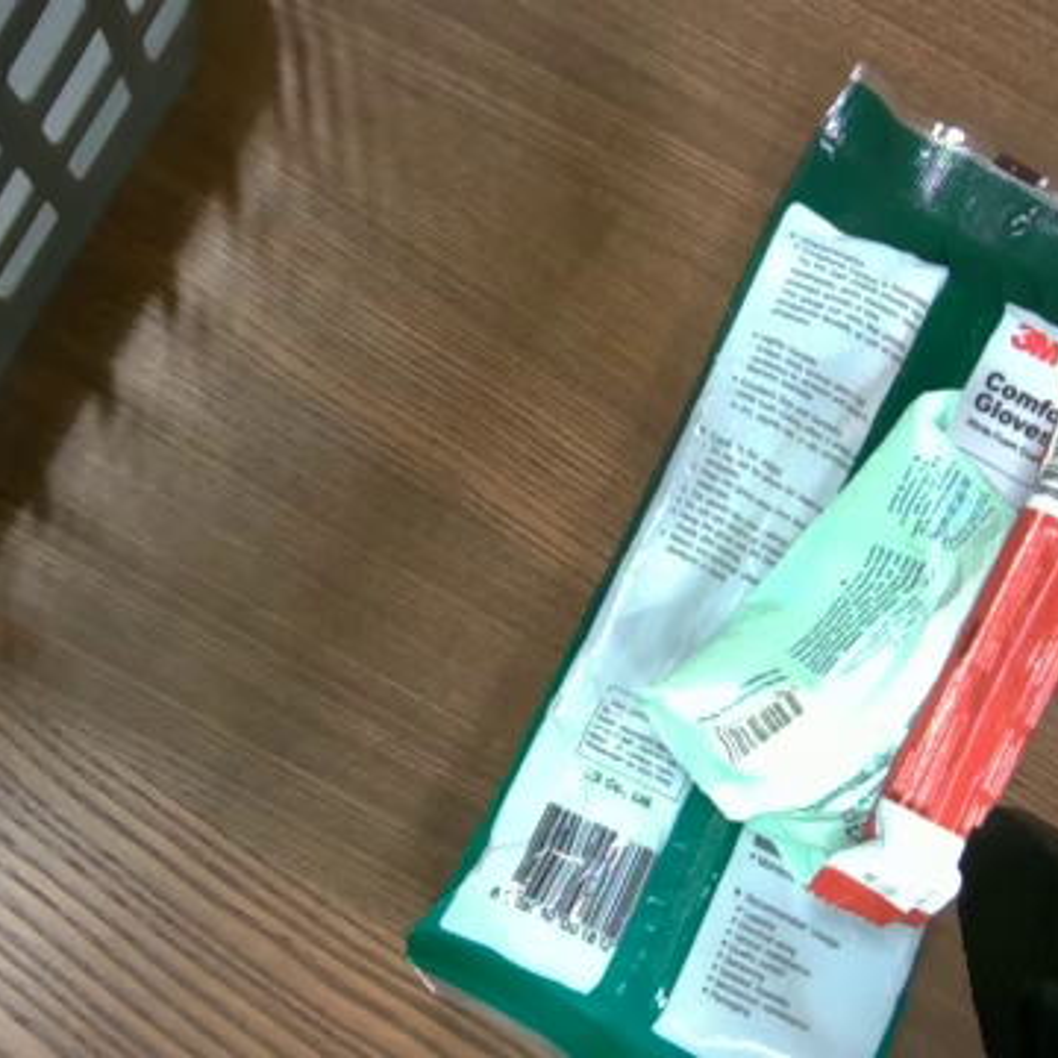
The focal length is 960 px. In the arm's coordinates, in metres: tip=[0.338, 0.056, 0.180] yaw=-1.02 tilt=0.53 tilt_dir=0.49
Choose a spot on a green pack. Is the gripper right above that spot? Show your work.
Green pack: at (627, 927)
Where the gripper would land: (440, 691)
Offset right in the image ≈ 0.053 m
Offset up in the image ≈ -0.064 m
Image right, in the arm's axes = (cos(yaw), sin(yaw)) = (cos(-1.02), sin(-1.02)) = (0.523, -0.852)
Image up, in the arm's axes = (-sin(yaw), cos(yaw)) = (0.852, 0.523)
Move = offset right × image right + offset up × image up = 0.053 × (0.523, -0.852) + (-0.064) × (0.852, 0.523) = (-0.027, -0.079) m
Target = tip + move = (0.338, 0.056) + (-0.027, -0.079) = (0.311, -0.023) m
Length of the move = √((-0.027)² + (-0.079)²) = 0.083 m
Lined up (within 0.02 m)? 0.083 ≥ 0.02, so no
